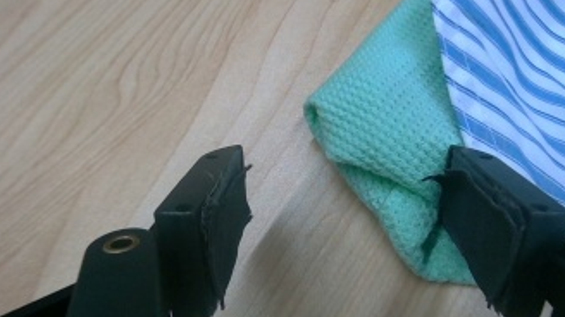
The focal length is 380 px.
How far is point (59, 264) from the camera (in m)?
0.116
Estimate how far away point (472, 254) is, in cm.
8.2
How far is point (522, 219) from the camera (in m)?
0.067
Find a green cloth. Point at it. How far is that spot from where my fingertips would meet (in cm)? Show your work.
Where the fingertips would meet: pixel (352, 186), depth ~ 11.2 cm
Green cloth: pixel (384, 171), depth ~ 9.4 cm
Ahead = object depth - fingertip depth = 9.4 - 11.2 = -1.8 cm
Right of the fingertips ~ 0.7 cm
Down from the fingertips ~ -0.4 cm
Total distance = sqrt(ahead**2 + right**2 + down**2) = sqrt((-1.8)**2 + 0.7**2 + (-0.4)**2) = 2.0 cm
